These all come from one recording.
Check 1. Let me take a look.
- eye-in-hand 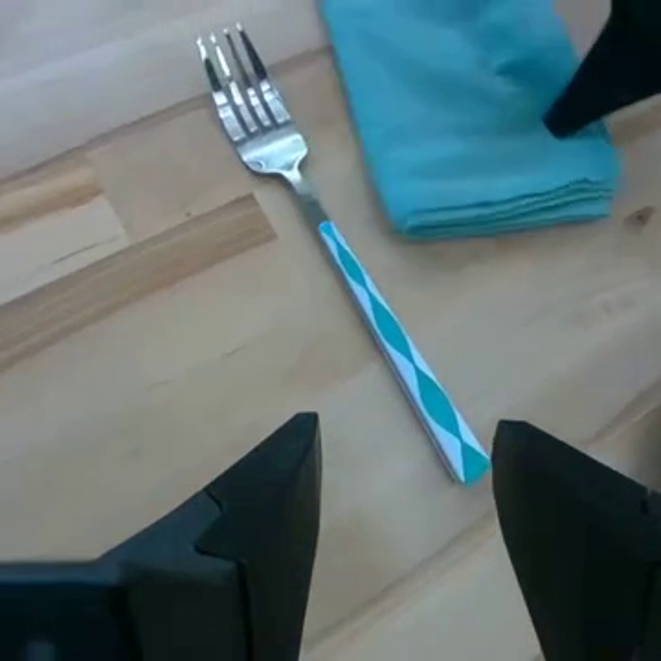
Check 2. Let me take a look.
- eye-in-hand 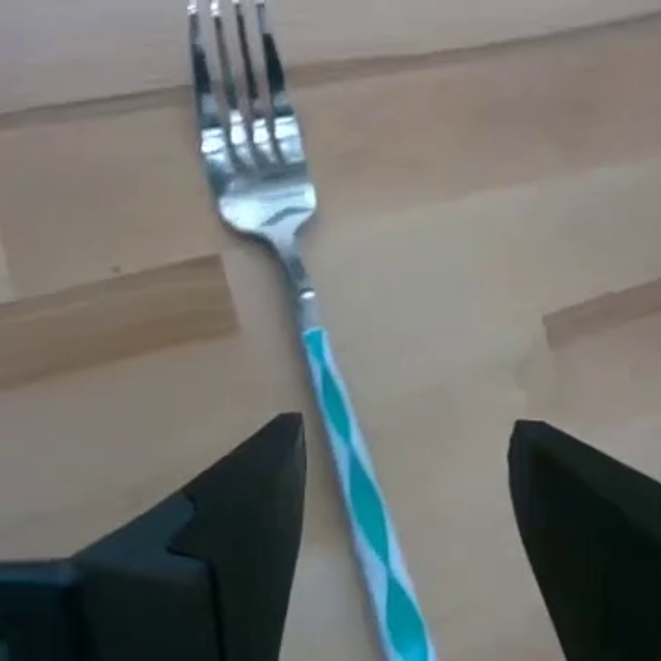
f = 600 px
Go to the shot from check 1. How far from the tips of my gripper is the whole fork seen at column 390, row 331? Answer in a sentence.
It measures 13.6 cm.
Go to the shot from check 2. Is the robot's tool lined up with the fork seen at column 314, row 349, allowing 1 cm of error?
no
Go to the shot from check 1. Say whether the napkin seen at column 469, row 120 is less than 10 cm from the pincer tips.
no
